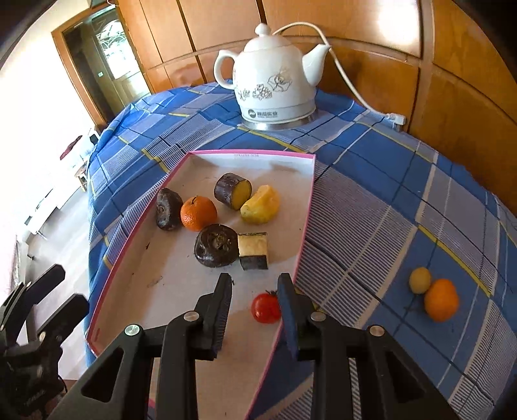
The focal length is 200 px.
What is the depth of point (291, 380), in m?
0.126
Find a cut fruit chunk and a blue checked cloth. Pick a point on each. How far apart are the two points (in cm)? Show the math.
Cut fruit chunk: pixel (232, 190), depth ≈ 20.5 cm
Blue checked cloth: pixel (392, 209), depth ≈ 19.7 cm
Gap in the image plane ≈ 18.9 cm
Depth gap = 20.5 - 19.7 = 0.8 cm
Total distance = sqrt(gap in the image plane^2 + depth gap^2) = sqrt(18.9^2 + 0.8^2) = 18.9 cm
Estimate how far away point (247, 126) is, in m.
0.347
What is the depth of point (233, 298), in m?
0.173
